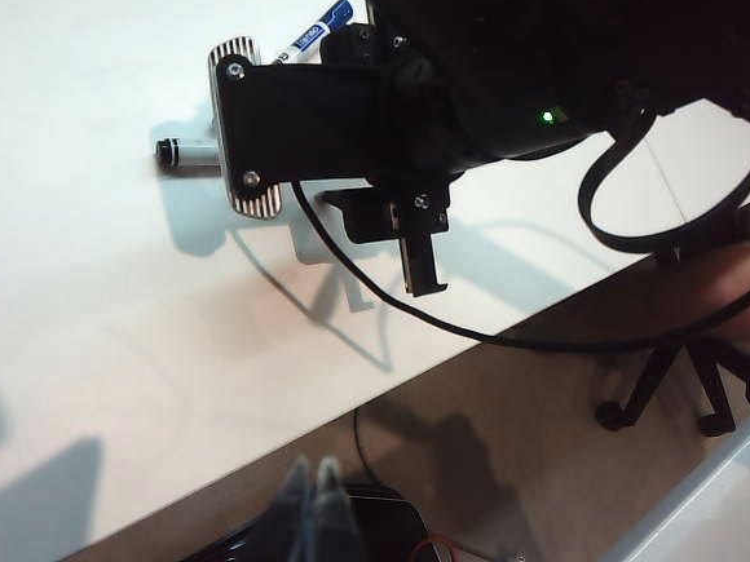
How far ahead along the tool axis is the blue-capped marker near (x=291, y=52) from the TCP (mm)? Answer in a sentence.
Along where the gripper points, the separation between its tips and the blue-capped marker near (x=291, y=52) is 334mm.
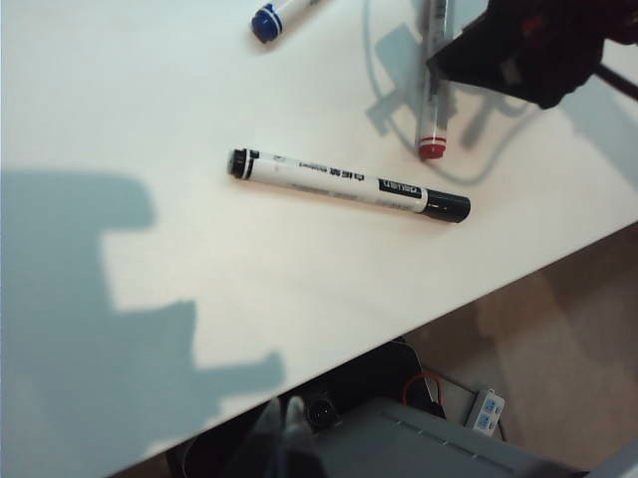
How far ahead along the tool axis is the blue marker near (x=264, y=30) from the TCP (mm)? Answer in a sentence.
Along where the gripper points, the separation between its tips and the blue marker near (x=264, y=30) is 193mm.
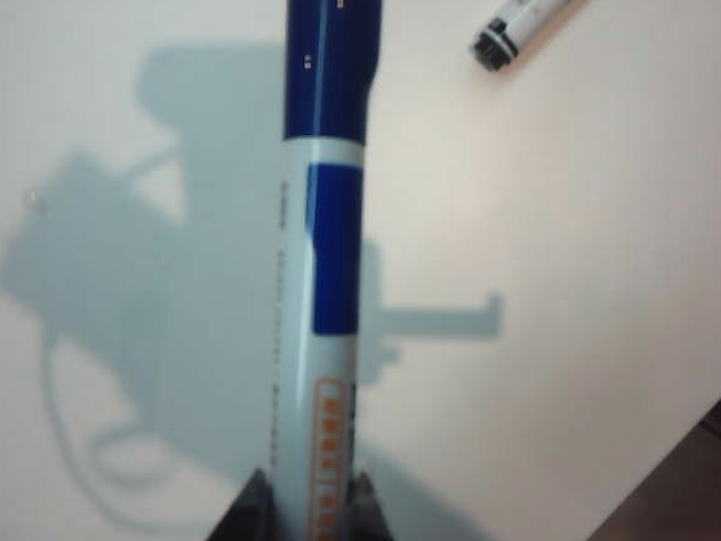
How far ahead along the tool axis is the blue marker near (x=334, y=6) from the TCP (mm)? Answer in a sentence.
Along where the gripper points, the separation between its tips and the blue marker near (x=334, y=6) is 22mm.
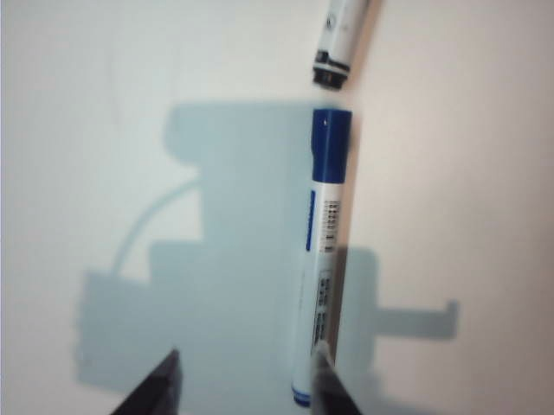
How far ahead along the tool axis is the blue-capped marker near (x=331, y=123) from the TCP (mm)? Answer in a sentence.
Along where the gripper points, the separation between its tips and the blue-capped marker near (x=331, y=123) is 96mm.
